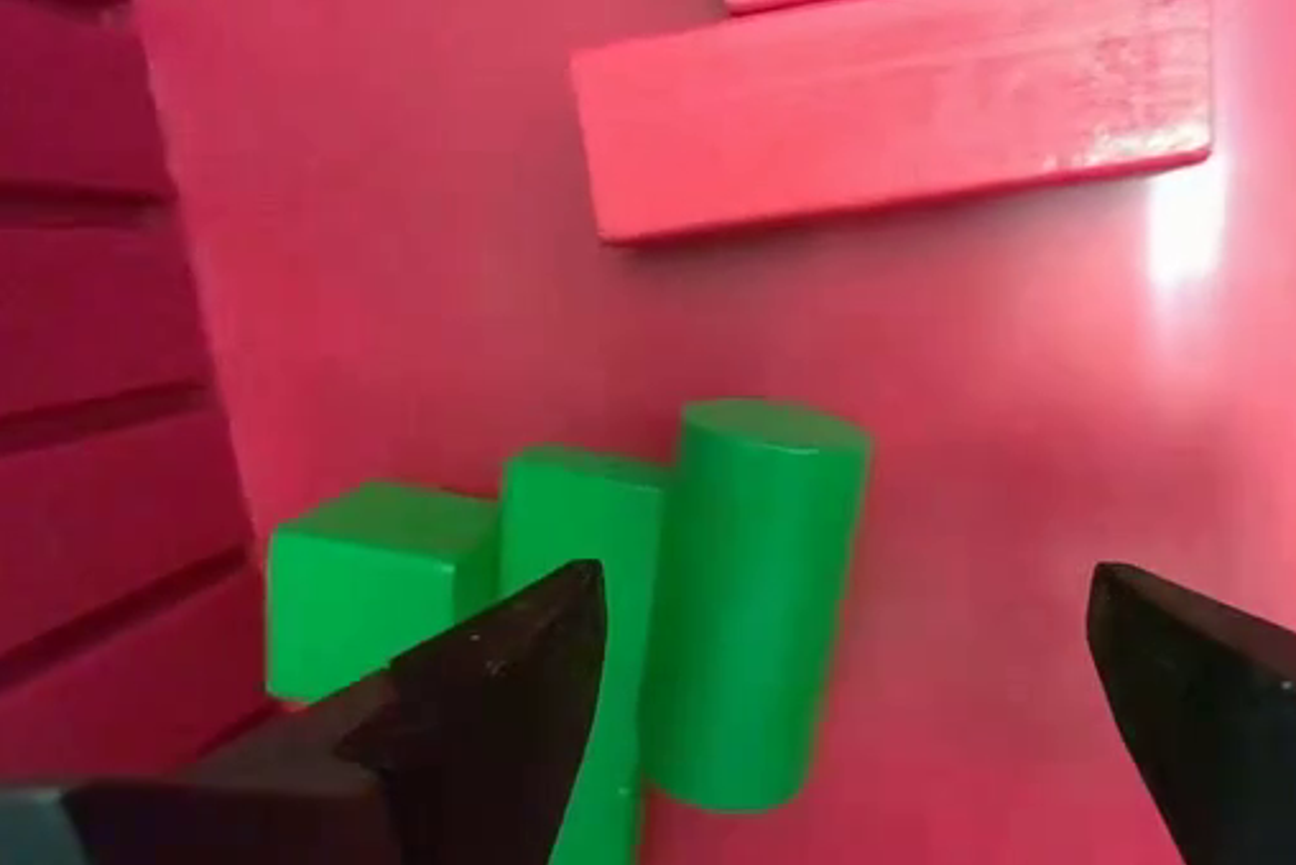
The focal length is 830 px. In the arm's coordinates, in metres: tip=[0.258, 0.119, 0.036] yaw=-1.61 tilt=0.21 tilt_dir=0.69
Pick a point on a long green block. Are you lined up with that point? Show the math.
Long green block: pixel (764, 498)
Where the gripper would land: (856, 565)
Error right in the image ≈ -0.013 m
Error up in the image ≈ 0.013 m
Image right, in the arm's axes = (cos(yaw), sin(yaw)) = (cos(-1.61), sin(-1.61)) = (-0.039, -0.999)
Image up, in the arm's axes = (-sin(yaw), cos(yaw)) = (0.999, -0.039)
Move = error right × image right + error up × image up = -0.013 × (-0.039, -0.999) + 0.013 × (0.999, -0.039) = (0.013, 0.012) m
Target = tip + move = (0.258, 0.119) + (0.013, 0.012) = (0.271, 0.131) m
Length of the move = √(0.013² + 0.012²) = 0.018 m
Lined up (within 0.02 m)? 0.018 < 0.02, so yes
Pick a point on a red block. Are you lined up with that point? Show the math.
Red block: pixel (901, 98)
Where the gripper would land: (856, 565)
Error right in the image ≈ 0.005 m
Error up in the image ≈ 0.068 m
Image right, in the arm's axes = (cos(yaw), sin(yaw)) = (cos(-1.61), sin(-1.61)) = (-0.039, -0.999)
Image up, in the arm's axes = (-sin(yaw), cos(yaw)) = (0.999, -0.039)
Move = error right × image right + error up × image up = 0.005 × (-0.039, -0.999) + 0.068 × (0.999, -0.039) = (0.068, -0.008) m
Target = tip + move = (0.258, 0.119) + (0.068, -0.008) = (0.326, 0.111) m
Length of the move = √(0.068² + (-0.008)²) = 0.068 m
Lined up (within 0.02 m)? 0.068 ≥ 0.02, so no
